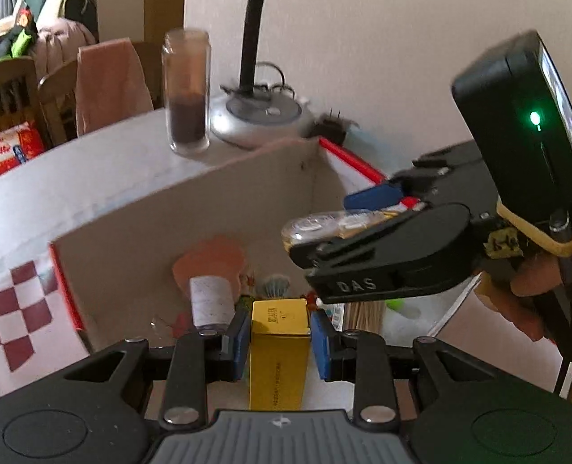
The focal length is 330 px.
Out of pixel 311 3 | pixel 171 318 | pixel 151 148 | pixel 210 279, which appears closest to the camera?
pixel 210 279

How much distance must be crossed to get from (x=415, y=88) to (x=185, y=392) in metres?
0.598

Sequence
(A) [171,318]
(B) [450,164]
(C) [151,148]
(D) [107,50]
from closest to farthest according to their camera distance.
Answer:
(B) [450,164] < (A) [171,318] < (C) [151,148] < (D) [107,50]

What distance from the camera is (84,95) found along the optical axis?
698 mm

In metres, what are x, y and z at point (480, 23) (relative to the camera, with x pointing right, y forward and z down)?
(0.301, 0.378, -0.323)

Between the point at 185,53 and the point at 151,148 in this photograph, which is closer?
the point at 185,53

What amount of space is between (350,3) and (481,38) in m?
0.256

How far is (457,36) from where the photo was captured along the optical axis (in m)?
0.419

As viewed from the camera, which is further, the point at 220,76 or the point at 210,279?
the point at 220,76

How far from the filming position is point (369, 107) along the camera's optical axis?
0.611m

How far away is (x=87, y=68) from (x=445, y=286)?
891 millimetres

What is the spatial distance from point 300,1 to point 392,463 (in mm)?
751

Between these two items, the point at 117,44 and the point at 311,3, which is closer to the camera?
the point at 311,3

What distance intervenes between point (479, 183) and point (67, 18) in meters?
1.984

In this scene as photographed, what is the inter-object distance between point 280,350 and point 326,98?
2.108 feet

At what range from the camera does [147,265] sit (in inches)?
11.02

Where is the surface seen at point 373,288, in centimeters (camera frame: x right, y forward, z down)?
(4.0, 14.7, 2.5)

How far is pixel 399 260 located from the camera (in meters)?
0.130

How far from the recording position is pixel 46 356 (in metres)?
0.235

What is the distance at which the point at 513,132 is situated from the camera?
0.087 metres

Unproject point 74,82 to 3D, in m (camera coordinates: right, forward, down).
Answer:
(-0.539, 0.673, -0.389)

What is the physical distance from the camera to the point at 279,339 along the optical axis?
0.417ft

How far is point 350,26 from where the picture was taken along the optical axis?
1.789 feet
